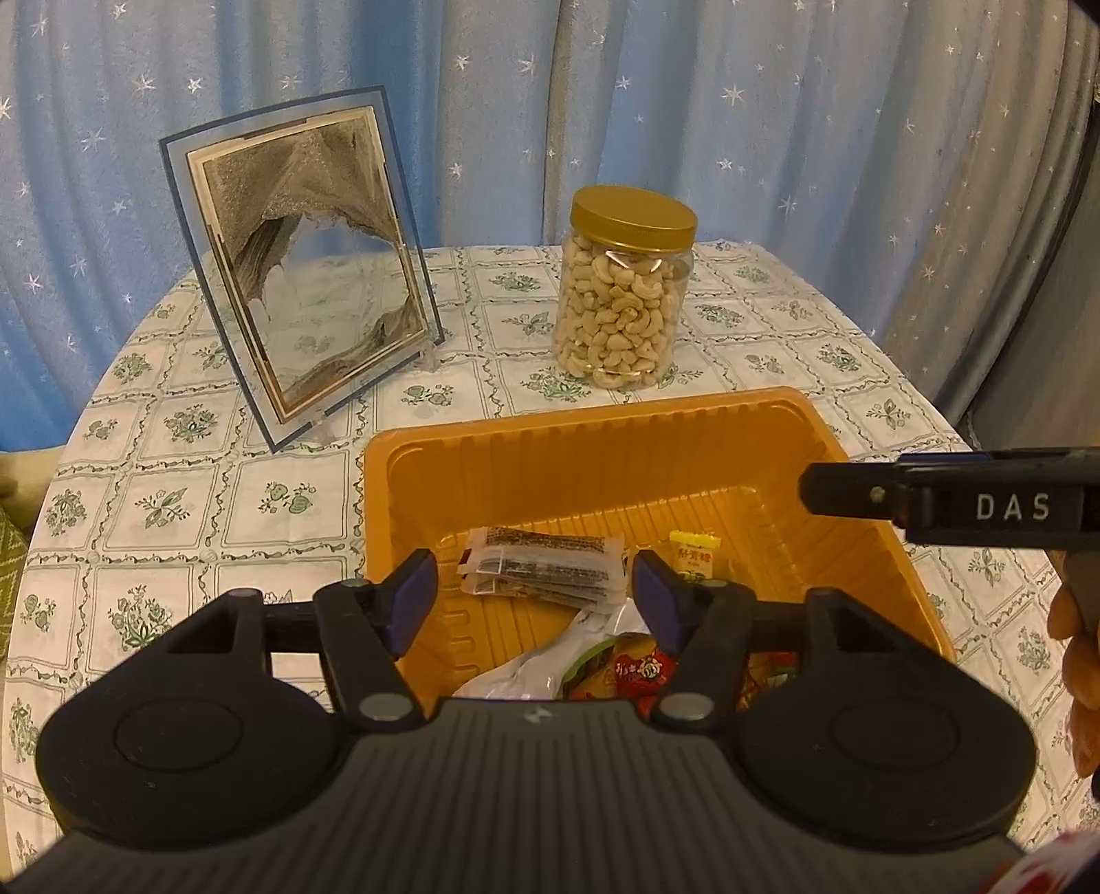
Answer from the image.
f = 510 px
**Find the depth of the white-and-red wrapper. A rough figure will do. Spell it out.**
Two hundred twenty-one millimetres

**Of the two, the cashew jar and the orange tray, which is closest to the camera?**
The orange tray

**Would the cashew jar go between two walls 200 millimetres apart? (yes/no)**
Yes

**What's the camera depth reading for the dark seaweed-type packet? A rough figure will do. Spell it out.**
Two hundred fifty-six millimetres

